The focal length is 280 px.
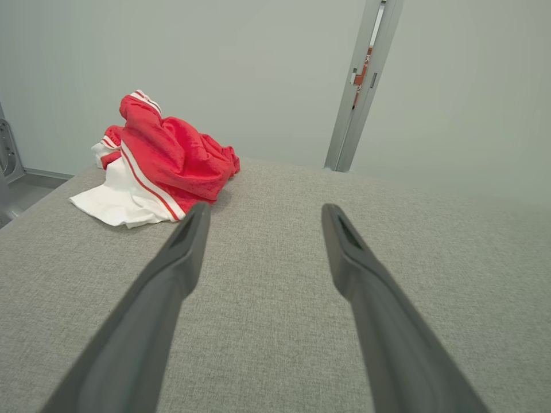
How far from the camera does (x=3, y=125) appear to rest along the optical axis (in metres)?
0.77

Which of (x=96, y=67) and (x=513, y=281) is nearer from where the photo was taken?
(x=513, y=281)

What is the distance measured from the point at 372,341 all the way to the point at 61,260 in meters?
0.27

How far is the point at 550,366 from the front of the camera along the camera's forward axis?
223 mm

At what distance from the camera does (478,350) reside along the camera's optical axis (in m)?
0.23

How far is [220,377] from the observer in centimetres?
18.2

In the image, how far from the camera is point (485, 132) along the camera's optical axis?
728 mm

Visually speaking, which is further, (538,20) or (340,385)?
(538,20)

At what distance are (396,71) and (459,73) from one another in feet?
0.48

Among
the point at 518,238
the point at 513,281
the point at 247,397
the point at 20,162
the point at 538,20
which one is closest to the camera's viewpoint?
the point at 247,397

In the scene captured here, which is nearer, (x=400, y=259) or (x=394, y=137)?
(x=400, y=259)

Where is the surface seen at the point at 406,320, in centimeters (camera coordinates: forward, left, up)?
(6.4, -2.9, -2.5)

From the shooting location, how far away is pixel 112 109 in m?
0.74

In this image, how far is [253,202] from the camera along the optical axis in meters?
0.35

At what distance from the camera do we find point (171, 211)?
293mm

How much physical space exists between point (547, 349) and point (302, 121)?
2.062 feet

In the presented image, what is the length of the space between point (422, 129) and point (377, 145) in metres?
0.11

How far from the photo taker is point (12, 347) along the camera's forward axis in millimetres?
173

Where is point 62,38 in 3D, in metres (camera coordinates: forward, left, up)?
(0.647, 0.542, 0.429)

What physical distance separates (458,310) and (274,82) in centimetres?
61.5

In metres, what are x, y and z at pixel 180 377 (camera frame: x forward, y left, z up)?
(0.178, 0.061, -0.110)

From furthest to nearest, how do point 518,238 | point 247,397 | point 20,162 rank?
1. point 20,162
2. point 518,238
3. point 247,397

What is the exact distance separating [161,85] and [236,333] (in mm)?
699
